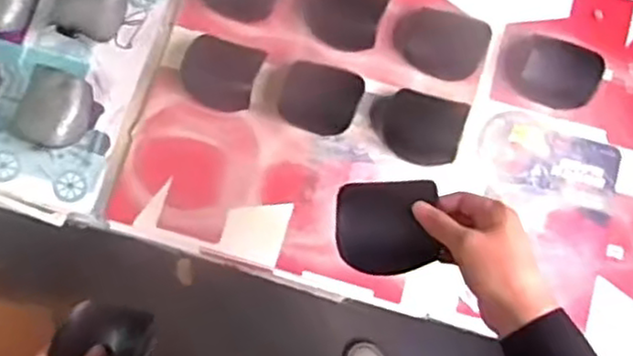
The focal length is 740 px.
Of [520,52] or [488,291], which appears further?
[520,52]

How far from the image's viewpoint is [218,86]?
898mm

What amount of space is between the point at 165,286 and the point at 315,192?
2.852ft

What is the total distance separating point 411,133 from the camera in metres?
0.875

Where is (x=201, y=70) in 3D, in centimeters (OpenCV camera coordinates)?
(-13.9, -13.1, 90.0)

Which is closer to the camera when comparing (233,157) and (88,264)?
(233,157)

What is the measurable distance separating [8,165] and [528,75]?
0.640m

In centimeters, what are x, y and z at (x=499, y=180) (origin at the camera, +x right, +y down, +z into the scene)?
(22.3, 0.3, 88.7)

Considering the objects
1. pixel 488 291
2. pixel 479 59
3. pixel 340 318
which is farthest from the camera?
pixel 340 318

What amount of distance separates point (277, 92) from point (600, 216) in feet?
1.372

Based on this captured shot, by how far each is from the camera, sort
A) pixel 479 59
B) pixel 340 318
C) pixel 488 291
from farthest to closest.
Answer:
pixel 340 318, pixel 479 59, pixel 488 291

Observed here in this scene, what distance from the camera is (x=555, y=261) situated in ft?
2.856

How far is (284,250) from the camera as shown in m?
0.881

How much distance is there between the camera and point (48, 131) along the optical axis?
869 millimetres

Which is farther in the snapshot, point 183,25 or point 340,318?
point 340,318

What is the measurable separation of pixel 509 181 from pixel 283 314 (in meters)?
0.844

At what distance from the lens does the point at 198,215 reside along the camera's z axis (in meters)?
0.890

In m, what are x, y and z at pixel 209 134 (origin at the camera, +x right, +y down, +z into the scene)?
(-0.129, -0.053, 0.898)

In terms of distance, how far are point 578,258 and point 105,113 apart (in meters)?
0.596

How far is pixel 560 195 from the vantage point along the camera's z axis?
0.886 metres

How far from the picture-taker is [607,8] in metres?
0.927

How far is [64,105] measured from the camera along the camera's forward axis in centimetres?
87.7

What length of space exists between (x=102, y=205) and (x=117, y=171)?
0.044 m
